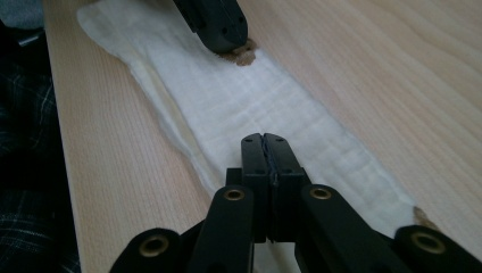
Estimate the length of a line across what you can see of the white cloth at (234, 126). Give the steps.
True span: about 7.9 cm
Endpoints: (194, 168), (288, 73)
Apparent span = sqrt((288 - 194)^2 + (168 - 73)^2) = 134 px
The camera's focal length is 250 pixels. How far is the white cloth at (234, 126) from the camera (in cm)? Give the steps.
Distance = focal length * true span / apparent span = 250 * 7.9 / 134 = 14.7 cm
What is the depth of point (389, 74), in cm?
14.5
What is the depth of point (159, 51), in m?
0.17
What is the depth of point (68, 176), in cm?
13.6
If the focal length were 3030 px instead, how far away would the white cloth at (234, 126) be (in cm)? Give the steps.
Distance = focal length * true span / apparent span = 3030 * 7.9 / 134 = 178.6 cm
